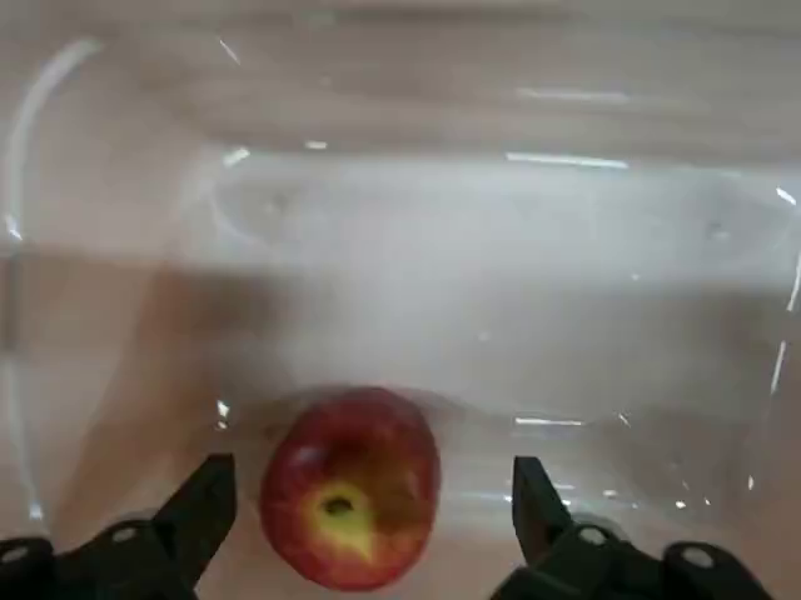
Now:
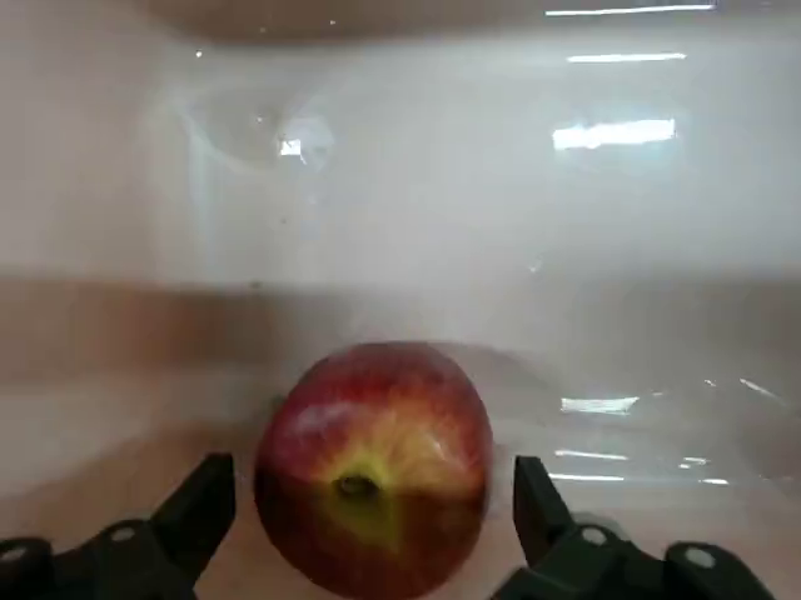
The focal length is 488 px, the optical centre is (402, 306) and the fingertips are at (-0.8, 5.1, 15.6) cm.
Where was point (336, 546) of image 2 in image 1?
[323, 550]
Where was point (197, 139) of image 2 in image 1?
[219, 219]
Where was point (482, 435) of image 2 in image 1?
[434, 470]
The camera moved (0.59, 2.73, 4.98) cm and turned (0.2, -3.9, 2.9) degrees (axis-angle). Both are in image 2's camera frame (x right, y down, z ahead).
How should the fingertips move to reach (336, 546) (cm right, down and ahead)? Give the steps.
Match in image 1: (323, 550)
Lens distortion: small
With the camera's turn undone = (323, 550) rotated by (-0.2, 3.9, -2.9) degrees = (369, 553)
Shift in x = 369 - 336 = 33 px
Pixels from centre = 369 - 402 = -33 px
Depth = (focal length × move right - pixels from centre × move ahead) / shift = (488 × 0.59 - (-33) × 4.98) / 33 = (287.92 - (-164.34)) / 33 = 452.26 / 33 = 13.7 cm
Right of the camera = (x - centre x) × depth / focal length = (336 - 402) × 13.7 / 488 = -1.9 cm
Down from the camera = (y - centre y) × depth / focal length = (546 - 306) × 13.7 / 488 = 6.7 cm
From the fingertips = (right, down, depth) - fingertips = (-1.9, 6.7, 13.7) - (-0.8, 5.1, 15.6) = (-1.1, 1.6, -1.9) cm
If I closed now, would that point be between the fingertips? maybe
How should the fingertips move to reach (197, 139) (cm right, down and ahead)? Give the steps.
Match in image 1: (219, 219)
Lens distortion: small
With the camera's turn undone = (219, 219) rotated by (-0.2, 3.9, -2.9) degrees = (252, 231)
Shift in y = 231 - 139 = 92 px
Pixels from centre = 231 - 306 = -75 px
Depth = (focal length × move down - pixels from centre × move ahead) / shift = (488 × 2.73 - (-75) × 4.98) / 92 = (1332.24 - (-373.5)) / 92 = 1705.74 / 92 = 18.5 cm
Right of the camera = (x - centre x) × depth / focal length = (197 - 402) × 18.5 / 488 = -7.8 cm
Down from the camera = (y - centre y) × depth / focal length = (139 - 306) × 18.5 / 488 = -6.3 cm
From the fingertips = (right, down, depth) - fingertips = (-7.8, -6.3, 18.5) - (-0.8, 5.1, 15.6) = (-7.0, -11.4, 2.9) cm
If I closed now, would that point be between the fingertips? no
